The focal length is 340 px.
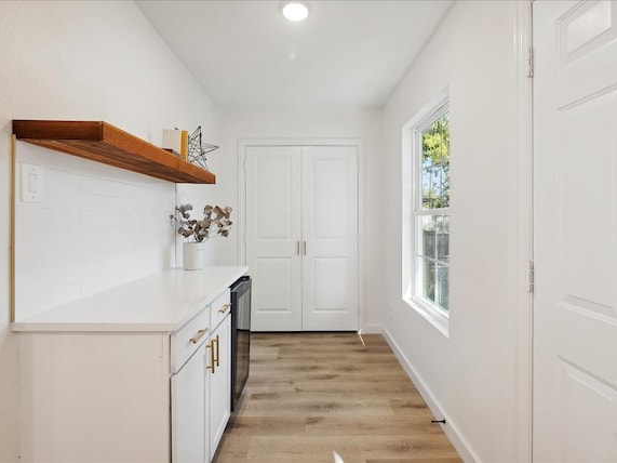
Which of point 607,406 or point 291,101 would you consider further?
point 291,101

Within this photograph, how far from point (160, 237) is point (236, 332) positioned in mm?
805

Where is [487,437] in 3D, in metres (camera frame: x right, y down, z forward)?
(0.82, 0.94, 1.57)

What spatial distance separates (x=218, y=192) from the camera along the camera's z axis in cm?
376

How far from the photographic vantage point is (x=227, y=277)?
206 cm

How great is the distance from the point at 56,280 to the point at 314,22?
197 centimetres

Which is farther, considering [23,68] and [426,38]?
[426,38]

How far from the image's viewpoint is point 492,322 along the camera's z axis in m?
1.54

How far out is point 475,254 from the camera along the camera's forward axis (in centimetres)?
170

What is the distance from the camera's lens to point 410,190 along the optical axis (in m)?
3.00

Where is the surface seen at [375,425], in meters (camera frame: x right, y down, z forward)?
(0.41, 1.19, 2.10)

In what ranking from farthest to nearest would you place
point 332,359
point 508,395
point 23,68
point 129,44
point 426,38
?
1. point 332,359
2. point 426,38
3. point 129,44
4. point 508,395
5. point 23,68

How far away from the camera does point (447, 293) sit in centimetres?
230

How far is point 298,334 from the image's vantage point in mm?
3840

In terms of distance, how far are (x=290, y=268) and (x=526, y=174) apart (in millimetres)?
2851

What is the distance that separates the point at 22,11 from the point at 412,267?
2853 millimetres

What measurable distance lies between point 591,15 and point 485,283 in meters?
1.07

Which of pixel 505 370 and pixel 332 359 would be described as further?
pixel 332 359

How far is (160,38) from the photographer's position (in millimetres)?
2279

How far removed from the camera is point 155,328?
1111 millimetres

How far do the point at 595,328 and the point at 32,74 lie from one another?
2014mm

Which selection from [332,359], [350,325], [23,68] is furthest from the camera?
[350,325]

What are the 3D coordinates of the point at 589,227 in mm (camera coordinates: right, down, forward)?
(840, -11, 1024)
